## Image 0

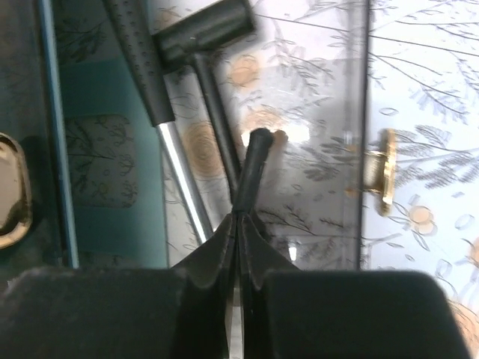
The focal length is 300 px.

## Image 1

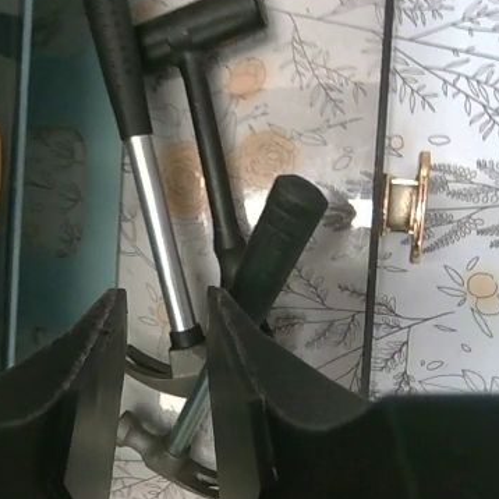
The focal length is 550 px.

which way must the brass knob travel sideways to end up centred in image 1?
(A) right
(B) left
(B) left

